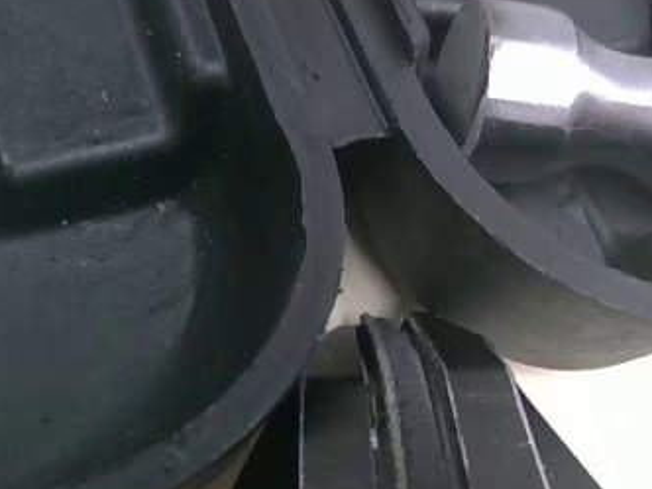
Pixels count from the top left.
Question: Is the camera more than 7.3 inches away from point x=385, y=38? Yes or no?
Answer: no

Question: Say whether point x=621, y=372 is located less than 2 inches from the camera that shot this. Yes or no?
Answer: no

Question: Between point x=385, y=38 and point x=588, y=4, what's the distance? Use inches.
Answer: The actual distance between point x=385, y=38 and point x=588, y=4 is close to 1.6 inches.

